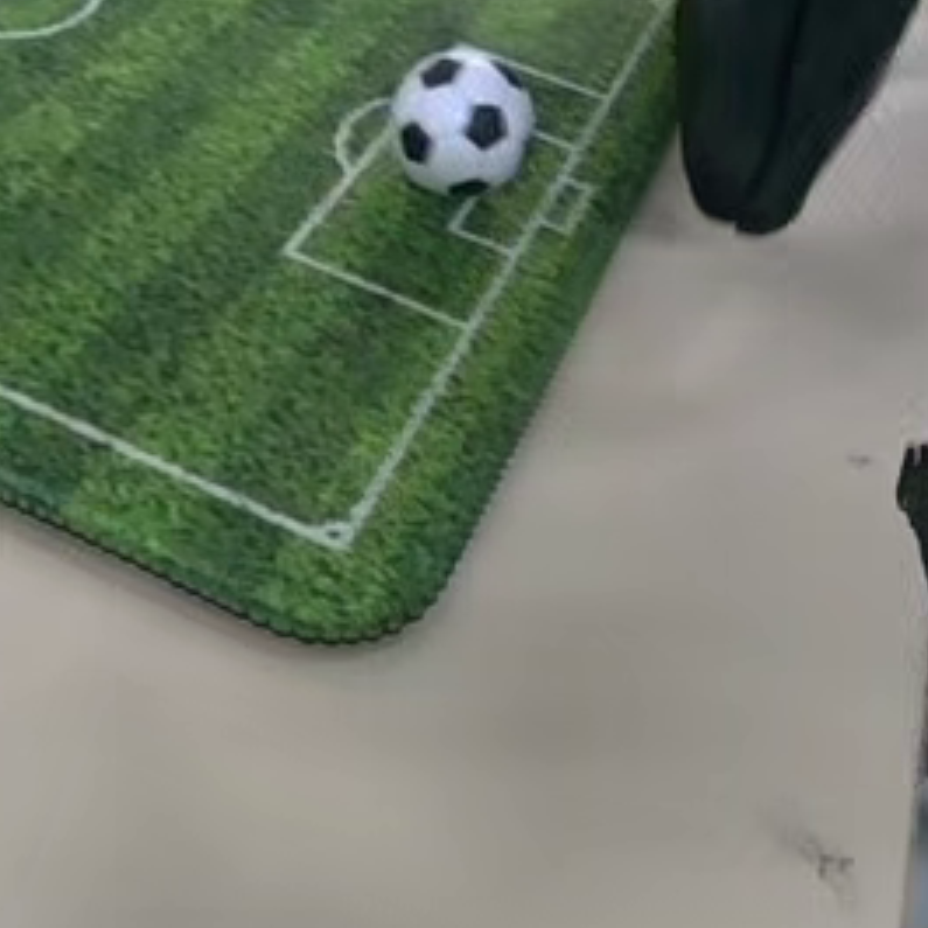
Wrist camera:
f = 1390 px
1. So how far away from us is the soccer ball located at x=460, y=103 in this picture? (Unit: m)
0.214 meters.
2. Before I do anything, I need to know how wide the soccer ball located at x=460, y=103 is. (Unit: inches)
0.9 inches
